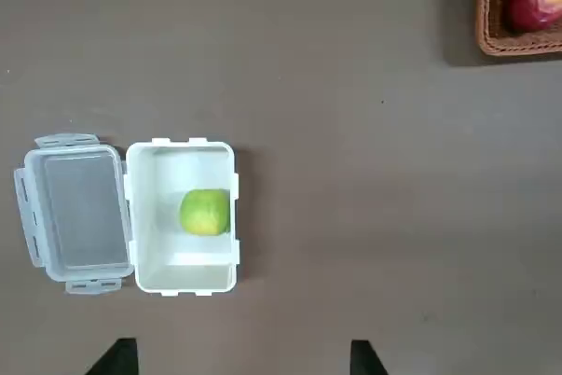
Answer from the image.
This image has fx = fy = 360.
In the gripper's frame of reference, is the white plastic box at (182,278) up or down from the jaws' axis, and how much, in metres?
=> down 0.08
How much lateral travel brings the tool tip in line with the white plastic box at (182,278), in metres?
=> left 0.13
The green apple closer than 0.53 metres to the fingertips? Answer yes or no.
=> yes
